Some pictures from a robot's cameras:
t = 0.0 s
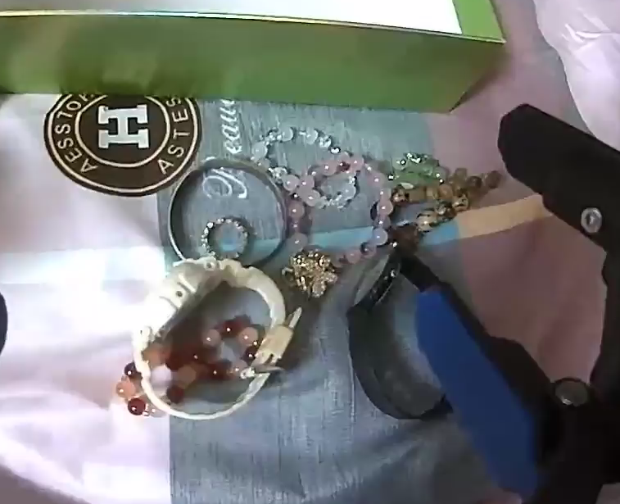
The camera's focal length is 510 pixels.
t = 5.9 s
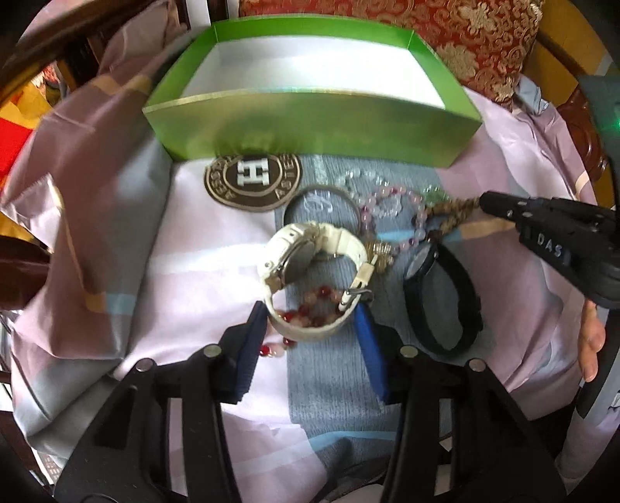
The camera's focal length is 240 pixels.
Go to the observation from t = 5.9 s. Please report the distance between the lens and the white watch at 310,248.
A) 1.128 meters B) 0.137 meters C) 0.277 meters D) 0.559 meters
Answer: B) 0.137 meters
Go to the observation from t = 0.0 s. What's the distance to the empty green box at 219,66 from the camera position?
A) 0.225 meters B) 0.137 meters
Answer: A) 0.225 meters
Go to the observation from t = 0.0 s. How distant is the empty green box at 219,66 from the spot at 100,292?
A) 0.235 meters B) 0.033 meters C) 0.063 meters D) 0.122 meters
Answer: D) 0.122 meters
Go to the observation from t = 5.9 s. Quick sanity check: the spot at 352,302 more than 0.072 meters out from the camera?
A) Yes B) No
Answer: A) Yes
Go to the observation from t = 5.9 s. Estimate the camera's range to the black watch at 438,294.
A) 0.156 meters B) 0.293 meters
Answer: A) 0.156 meters
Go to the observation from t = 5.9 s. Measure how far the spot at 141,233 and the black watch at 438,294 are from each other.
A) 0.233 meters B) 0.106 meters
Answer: A) 0.233 meters
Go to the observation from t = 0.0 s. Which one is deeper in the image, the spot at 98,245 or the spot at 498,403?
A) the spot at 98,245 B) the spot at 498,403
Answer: A) the spot at 98,245
